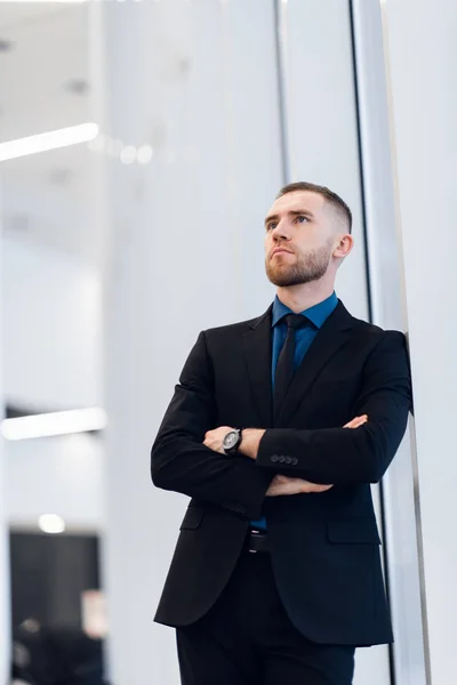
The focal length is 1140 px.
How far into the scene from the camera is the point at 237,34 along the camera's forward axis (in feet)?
15.1

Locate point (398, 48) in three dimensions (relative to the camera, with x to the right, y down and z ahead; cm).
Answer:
(43, -75, 293)

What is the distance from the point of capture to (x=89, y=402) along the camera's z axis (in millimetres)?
13180

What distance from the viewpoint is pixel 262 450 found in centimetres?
243

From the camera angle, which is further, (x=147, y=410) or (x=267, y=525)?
(x=147, y=410)

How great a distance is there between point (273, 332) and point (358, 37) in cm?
179

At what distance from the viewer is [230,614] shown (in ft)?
7.79

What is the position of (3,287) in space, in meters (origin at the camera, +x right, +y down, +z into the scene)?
(-2.51, -0.62, 12.79)

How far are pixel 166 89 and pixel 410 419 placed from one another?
3.63 meters

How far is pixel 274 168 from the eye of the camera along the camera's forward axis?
4586 mm

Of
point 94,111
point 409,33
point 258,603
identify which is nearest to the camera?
point 258,603

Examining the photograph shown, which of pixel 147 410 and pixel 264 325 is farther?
pixel 147 410

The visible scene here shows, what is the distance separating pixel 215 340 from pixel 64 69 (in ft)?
23.1

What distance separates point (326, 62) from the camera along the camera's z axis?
4.08 m

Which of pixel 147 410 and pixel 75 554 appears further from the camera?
pixel 75 554

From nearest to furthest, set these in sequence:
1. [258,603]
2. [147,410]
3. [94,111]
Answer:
[258,603], [147,410], [94,111]

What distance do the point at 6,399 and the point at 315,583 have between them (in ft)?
36.2

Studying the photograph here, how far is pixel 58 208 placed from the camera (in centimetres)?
1245

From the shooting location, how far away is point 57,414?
13.2m

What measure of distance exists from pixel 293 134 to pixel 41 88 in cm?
611

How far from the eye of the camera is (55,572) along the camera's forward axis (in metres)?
13.3

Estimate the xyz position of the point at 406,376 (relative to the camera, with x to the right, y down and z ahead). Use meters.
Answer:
(0.41, 0.08, 2.62)

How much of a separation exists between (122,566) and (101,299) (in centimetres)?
190
